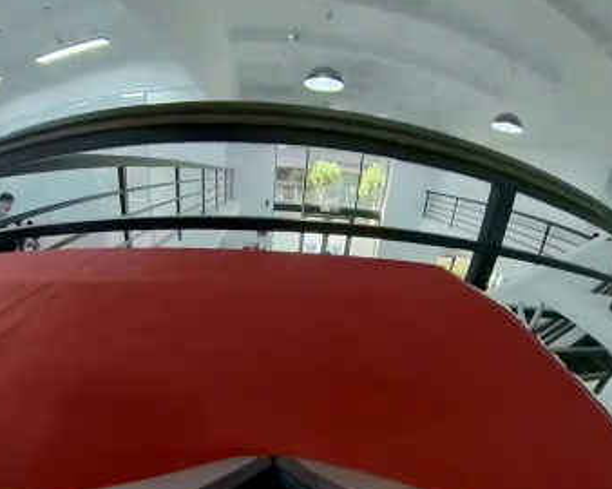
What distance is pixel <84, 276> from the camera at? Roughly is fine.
approximately 13 inches
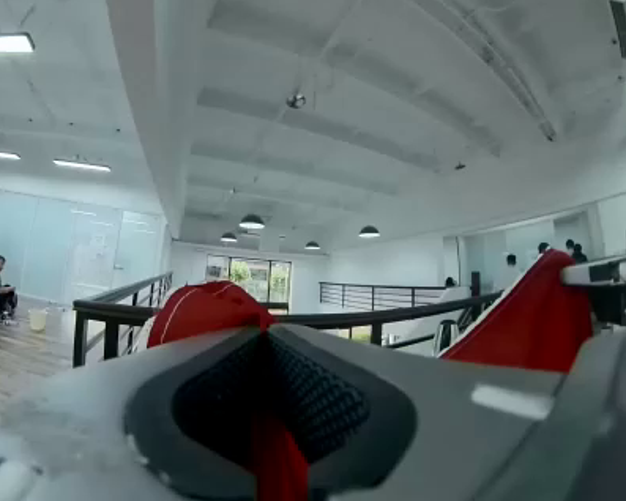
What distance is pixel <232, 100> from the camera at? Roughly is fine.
approximately 120 inches
